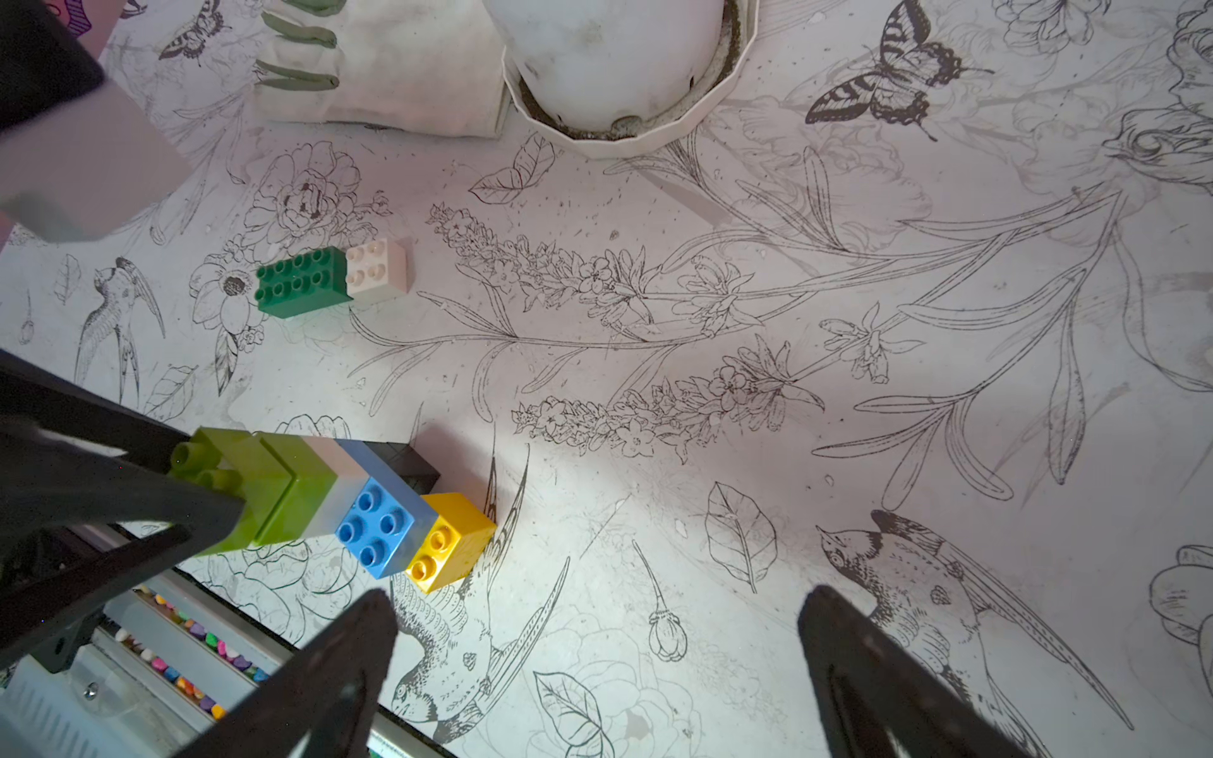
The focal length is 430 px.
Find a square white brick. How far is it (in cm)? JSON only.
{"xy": [376, 264], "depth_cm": 27.8}
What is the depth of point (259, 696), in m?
0.066
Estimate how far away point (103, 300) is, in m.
0.374
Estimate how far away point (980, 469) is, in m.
0.197
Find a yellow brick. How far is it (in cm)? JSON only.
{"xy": [461, 532], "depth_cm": 21.3}
